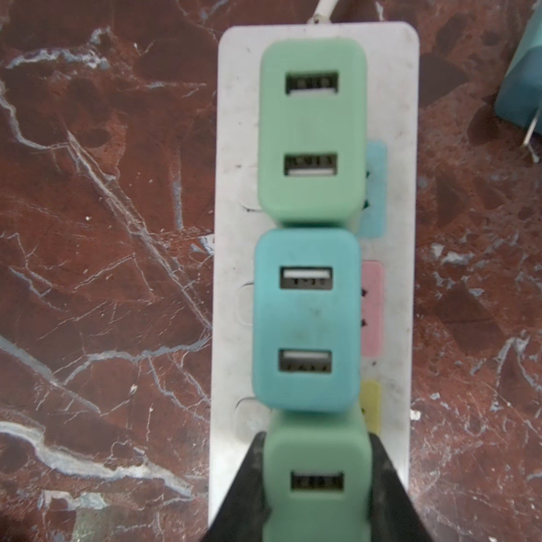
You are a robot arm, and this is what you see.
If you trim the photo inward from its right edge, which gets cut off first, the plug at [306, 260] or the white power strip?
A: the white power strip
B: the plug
A
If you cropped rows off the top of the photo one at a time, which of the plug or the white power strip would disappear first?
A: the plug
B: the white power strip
B
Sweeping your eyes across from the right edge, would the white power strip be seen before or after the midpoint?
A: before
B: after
A
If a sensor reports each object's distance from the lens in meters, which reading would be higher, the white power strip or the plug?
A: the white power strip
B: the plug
A
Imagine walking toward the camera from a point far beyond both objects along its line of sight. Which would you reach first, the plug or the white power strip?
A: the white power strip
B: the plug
A
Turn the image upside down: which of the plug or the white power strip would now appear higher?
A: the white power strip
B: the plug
B
